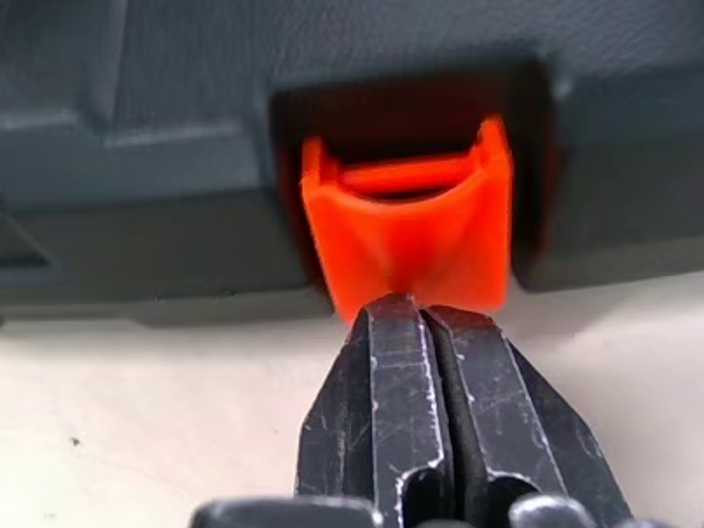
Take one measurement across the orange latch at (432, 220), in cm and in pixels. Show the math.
Actual span ≈ 2.6 cm
Opposite edges: (311, 235), (511, 211)
Span in the image = sqrt((511 - 311)^2 + (235 - 211)^2) = 201 px
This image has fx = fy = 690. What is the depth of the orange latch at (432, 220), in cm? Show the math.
Distance from the camera = focal length * actual span / span in the image = 690 * 2.6 / 201 = 8.9 cm
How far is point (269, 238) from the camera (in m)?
0.10
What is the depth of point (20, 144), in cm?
8.6
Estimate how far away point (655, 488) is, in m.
0.11
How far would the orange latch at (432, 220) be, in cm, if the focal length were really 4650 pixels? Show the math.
Distance from the camera = focal length * actual span / span in the image = 4650 * 2.6 / 201 = 60.1 cm
